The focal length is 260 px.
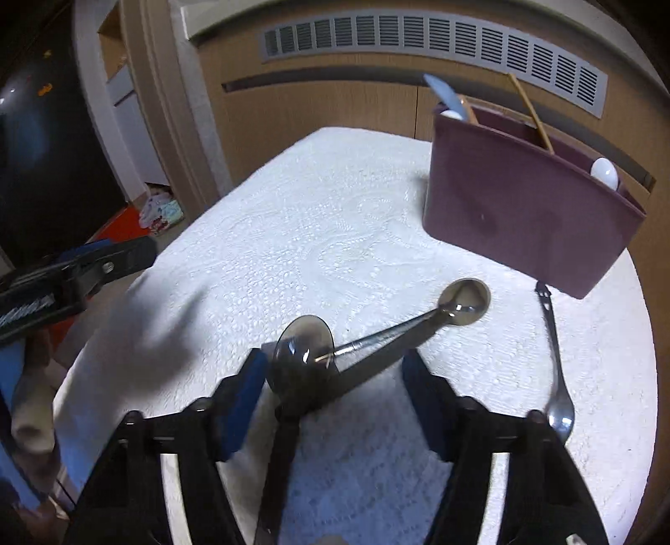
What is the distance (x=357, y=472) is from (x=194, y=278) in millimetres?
190

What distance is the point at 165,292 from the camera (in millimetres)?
191

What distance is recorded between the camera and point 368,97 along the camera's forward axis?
0.34 metres

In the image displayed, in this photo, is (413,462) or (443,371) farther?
(443,371)

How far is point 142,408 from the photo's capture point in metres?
0.13

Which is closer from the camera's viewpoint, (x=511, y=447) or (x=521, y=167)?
(x=511, y=447)

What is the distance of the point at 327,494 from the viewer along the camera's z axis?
0.10 m

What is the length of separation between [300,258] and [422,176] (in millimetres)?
183

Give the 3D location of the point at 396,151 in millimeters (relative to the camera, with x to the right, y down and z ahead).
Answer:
(89, -187, 319)

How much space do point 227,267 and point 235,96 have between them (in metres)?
0.49

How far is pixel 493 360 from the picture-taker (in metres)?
0.14

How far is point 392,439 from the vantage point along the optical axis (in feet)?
0.38

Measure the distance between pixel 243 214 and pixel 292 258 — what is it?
0.09 metres

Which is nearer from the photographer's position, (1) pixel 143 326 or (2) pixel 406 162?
(1) pixel 143 326

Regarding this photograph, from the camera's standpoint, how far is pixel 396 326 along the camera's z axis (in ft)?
0.52

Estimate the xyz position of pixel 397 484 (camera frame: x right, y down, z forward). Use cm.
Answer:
(3.3, 10.2, 10.0)

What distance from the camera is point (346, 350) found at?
151mm
